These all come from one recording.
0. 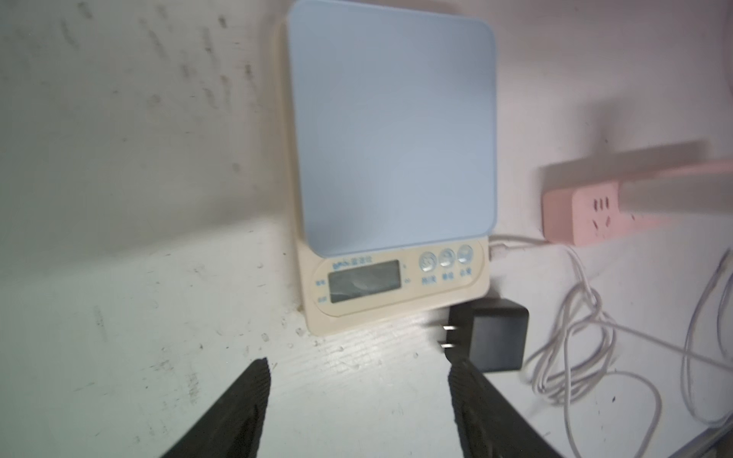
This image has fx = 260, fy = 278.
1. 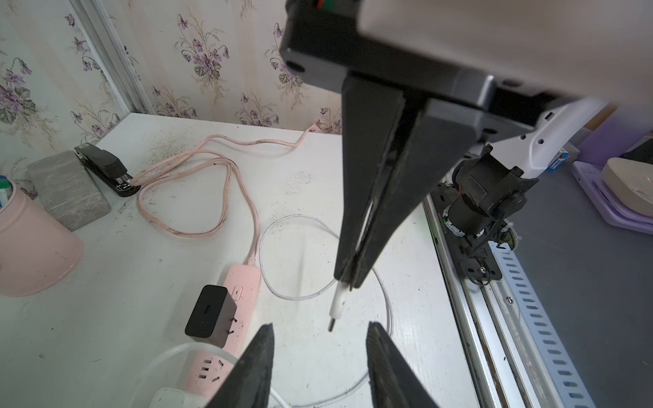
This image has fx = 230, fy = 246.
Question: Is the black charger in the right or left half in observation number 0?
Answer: right

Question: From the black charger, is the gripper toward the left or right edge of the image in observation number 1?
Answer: right

